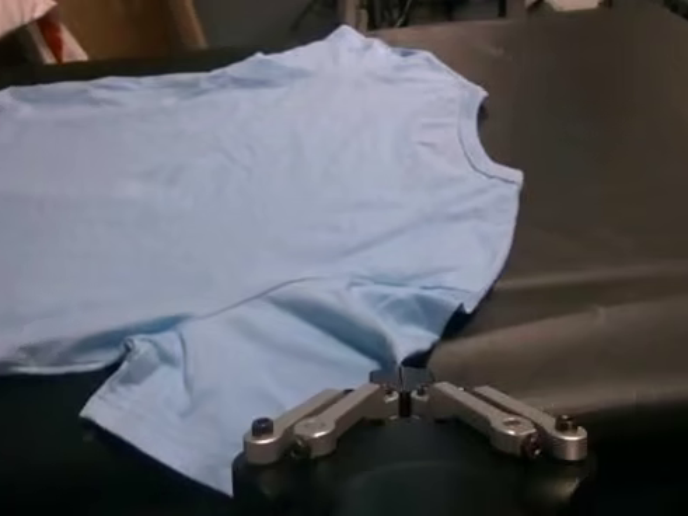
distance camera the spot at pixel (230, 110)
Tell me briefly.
That's 48 cm.

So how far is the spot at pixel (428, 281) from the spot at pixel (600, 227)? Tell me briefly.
Somewhere around 13 cm.

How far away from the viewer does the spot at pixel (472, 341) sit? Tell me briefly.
26 cm, roughly.

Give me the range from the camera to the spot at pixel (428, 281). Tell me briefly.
Approximately 29 cm.

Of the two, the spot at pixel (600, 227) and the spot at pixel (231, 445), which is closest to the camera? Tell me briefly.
The spot at pixel (231, 445), I think.

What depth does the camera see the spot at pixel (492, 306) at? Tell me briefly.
It's roughly 27 cm from the lens.

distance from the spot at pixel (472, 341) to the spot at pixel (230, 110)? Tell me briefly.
Around 35 cm.

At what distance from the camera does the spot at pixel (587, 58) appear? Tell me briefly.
Close to 47 cm.

